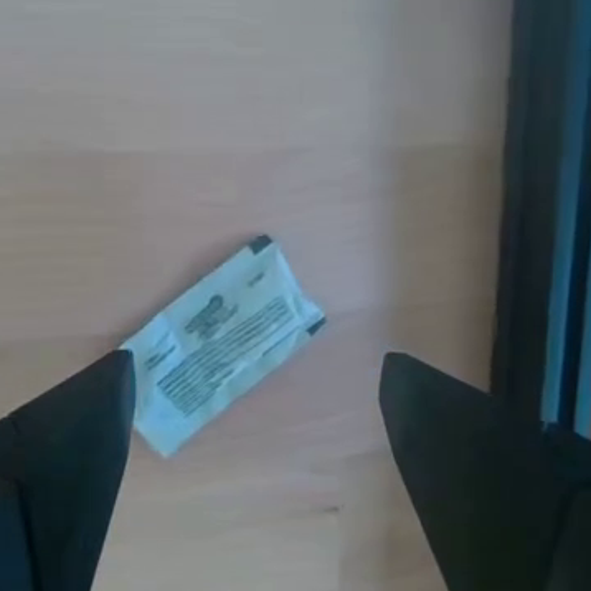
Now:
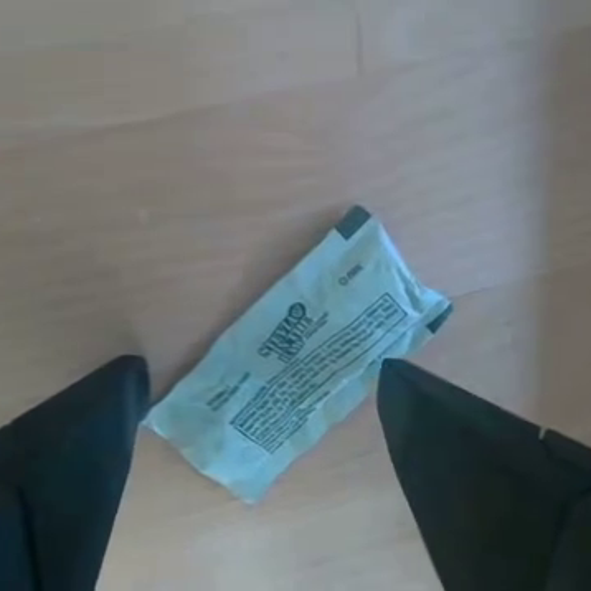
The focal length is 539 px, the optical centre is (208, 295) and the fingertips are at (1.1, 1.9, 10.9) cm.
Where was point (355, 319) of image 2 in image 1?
[257, 312]
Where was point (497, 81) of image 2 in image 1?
[357, 172]
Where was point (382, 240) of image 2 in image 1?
[279, 259]
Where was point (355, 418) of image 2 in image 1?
[251, 396]
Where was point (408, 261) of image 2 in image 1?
[296, 278]
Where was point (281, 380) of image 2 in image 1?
[199, 355]
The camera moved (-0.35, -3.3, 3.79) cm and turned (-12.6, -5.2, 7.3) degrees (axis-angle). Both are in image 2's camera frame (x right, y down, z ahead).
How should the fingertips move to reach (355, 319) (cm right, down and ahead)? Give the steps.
In image 1: (257, 312)
Lens distortion: small
Corrected for the turn = (257, 312) rotated by (12.6, 5.2, -7.3) degrees = (302, 182)
Disparity in y = 182 - 319 = -137 px
Pixels from centre = 182 - 295 = -113 px
Depth = (focal length * move down - pixels from centre * move ahead) / disparity = (539 * (-3.3) - (-113) * 3.79) / (-137) = (-1778.7 - (-428.27)) / (-137) = -1350.43 / (-137) = 9.9 cm
Right of the camera = (x - centre x) * depth / focal length = (355 - 208) * 9.9 / 539 = 2.7 cm
Down from the camera = (y - centre y) * depth / focal length = (319 - 295) * 9.9 / 539 = 0.4 cm
From the fingertips = (right, down, depth) - fingertips = (2.7, 0.4, 9.9) - (1.1, 1.9, 10.9) = (1.6, -1.5, -1.0) cm
Between the fingers? maybe
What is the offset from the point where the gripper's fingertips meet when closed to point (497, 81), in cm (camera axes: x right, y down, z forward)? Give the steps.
In image 1: (357, 172)
Lens distortion: small
Corrected for the turn = (357, 172) rotated by (12.6, 5.2, -7.3) degrees = (399, 8)
Disparity in x = 399 - 497 = -98 px
Pixels from centre = 399 - 208 = 191 px
Depth = (focal length * move right - pixels from centre * move ahead) / disparity = (539 * (-0.35) - 191 * 3.79) / (-98) = (-188.65 - 723.89) / (-98) = -912.54 / (-98) = 9.3 cm
Right of the camera = (x - centre x) * depth / focal length = (497 - 208) * 9.3 / 539 = 5.0 cm
Down from the camera = (y - centre y) * depth / focal length = (81 - 295) * 9.3 / 539 = -3.7 cm
From the fingertips = (right, down, depth) - fingertips = (5.0, -3.7, 9.3) - (1.1, 1.9, 10.9) = (3.9, -5.6, -1.6) cm
Between the fingers? no
